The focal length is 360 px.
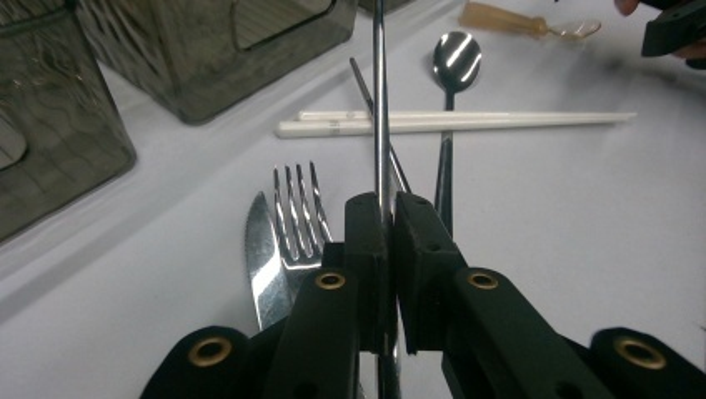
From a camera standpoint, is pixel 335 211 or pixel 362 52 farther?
pixel 362 52

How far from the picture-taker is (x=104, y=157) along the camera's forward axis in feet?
0.526

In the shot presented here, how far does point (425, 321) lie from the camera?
0.074m

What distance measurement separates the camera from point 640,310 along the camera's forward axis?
177mm

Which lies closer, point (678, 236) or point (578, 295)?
point (578, 295)

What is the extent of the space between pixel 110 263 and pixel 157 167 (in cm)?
5.3

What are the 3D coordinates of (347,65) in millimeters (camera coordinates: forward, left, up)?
(254, 4, 95)

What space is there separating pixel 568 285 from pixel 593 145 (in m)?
0.120

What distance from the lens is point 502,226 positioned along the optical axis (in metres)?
0.193

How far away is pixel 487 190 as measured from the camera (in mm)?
207

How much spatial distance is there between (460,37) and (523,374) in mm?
259

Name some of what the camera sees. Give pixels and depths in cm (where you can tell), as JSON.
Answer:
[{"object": "fork", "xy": [295, 218], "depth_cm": 17.0}, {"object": "thin metal chopstick", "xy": [378, 100]}, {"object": "small amber plastic spoon", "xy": [518, 22], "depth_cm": 31.5}, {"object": "knife", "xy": [260, 268], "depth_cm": 15.3}]

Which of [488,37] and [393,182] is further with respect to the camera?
[488,37]

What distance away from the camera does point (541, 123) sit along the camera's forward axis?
0.246 meters

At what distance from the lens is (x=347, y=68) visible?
0.826 feet

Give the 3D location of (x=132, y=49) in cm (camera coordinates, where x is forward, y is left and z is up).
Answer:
(18.1, 11.1, 7.6)

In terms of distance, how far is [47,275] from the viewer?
0.142 metres

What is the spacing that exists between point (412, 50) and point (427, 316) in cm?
25.0
